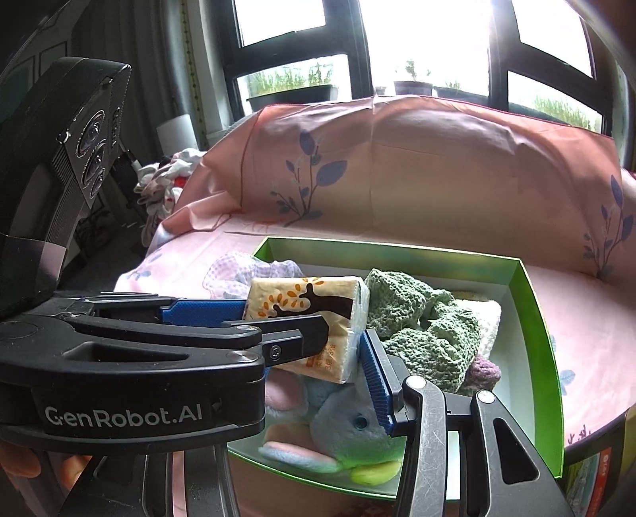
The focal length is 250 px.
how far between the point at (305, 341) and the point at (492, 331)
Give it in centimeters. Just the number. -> 15.5
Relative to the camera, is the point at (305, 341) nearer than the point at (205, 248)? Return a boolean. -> true
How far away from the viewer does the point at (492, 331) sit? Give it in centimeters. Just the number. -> 15.3
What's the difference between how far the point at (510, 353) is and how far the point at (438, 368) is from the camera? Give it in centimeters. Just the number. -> 6.1
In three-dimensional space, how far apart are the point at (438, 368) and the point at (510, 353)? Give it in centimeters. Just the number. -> 13.9
